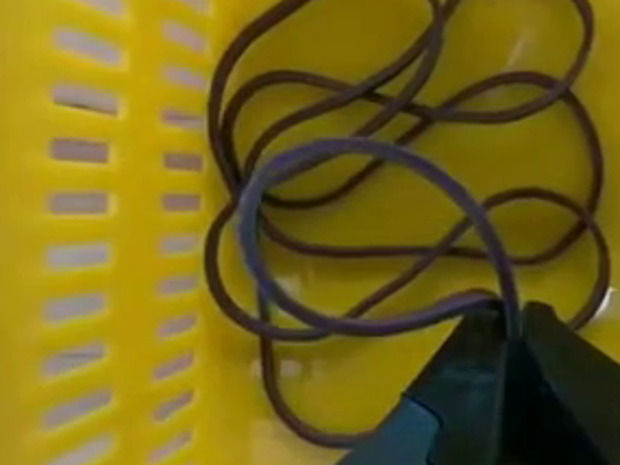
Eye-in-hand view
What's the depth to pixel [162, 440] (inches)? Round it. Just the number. 5
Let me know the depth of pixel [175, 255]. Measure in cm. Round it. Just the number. 13
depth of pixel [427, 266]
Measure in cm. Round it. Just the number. 13
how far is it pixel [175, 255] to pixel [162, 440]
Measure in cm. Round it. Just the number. 3
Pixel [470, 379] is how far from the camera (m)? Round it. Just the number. 0.08
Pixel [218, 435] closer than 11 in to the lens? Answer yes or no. Yes.
